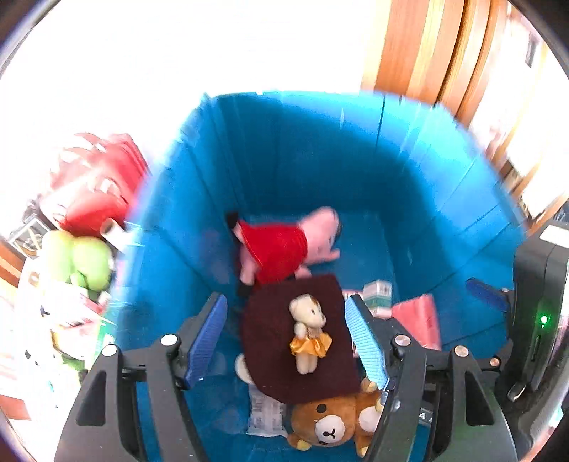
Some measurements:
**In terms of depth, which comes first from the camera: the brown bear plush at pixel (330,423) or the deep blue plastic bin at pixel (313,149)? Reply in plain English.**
Should be the brown bear plush.

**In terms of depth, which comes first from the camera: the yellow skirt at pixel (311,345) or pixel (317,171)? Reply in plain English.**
The yellow skirt at pixel (311,345) is closer to the camera.

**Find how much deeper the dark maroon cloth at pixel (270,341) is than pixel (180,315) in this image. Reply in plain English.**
Close to 11.2 cm.

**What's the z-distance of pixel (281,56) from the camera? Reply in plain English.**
37.1 cm from the camera.

